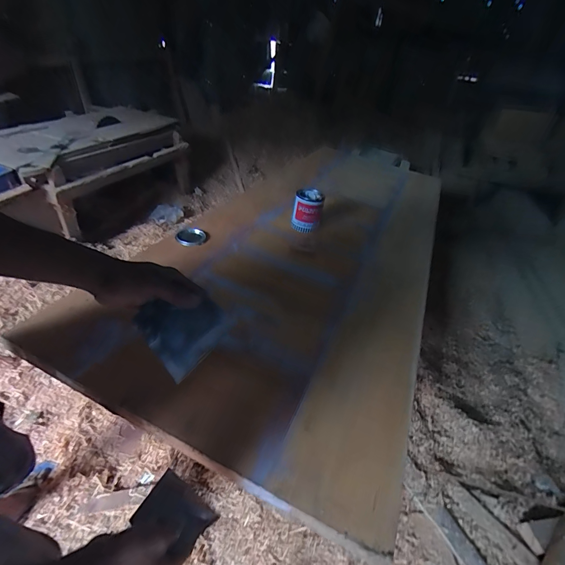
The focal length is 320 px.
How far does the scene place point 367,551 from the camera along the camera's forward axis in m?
0.459

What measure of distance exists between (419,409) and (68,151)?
244.5cm

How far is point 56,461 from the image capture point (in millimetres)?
1137

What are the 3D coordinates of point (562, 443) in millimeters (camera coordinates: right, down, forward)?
(1119, 641, 1295)

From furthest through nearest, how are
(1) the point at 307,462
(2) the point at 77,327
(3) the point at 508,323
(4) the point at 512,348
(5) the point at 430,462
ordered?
1. (3) the point at 508,323
2. (4) the point at 512,348
3. (5) the point at 430,462
4. (2) the point at 77,327
5. (1) the point at 307,462

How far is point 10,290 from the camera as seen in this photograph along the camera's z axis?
164.6cm

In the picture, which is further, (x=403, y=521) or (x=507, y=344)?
(x=507, y=344)

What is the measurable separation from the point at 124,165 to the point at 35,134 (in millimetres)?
630

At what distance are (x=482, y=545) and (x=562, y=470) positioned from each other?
1.822ft

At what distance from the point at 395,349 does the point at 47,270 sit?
2.302 feet

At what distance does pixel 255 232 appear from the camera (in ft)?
3.932

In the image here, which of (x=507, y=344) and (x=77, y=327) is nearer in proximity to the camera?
(x=77, y=327)

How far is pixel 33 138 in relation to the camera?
2232 millimetres

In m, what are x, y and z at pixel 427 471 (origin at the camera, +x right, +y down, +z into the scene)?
(0.470, 0.614, 1.053)

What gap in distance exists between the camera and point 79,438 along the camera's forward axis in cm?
119.4

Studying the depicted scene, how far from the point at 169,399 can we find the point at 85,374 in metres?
0.175

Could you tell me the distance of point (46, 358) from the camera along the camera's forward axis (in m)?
0.628

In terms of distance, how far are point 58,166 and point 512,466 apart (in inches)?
100.74

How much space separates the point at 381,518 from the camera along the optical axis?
0.495 m

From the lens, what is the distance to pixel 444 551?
913 millimetres

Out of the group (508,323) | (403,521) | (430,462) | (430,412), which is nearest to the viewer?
(403,521)

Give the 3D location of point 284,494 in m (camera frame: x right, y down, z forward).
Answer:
(0.003, 0.322, 0.493)

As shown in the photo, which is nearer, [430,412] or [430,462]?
[430,462]
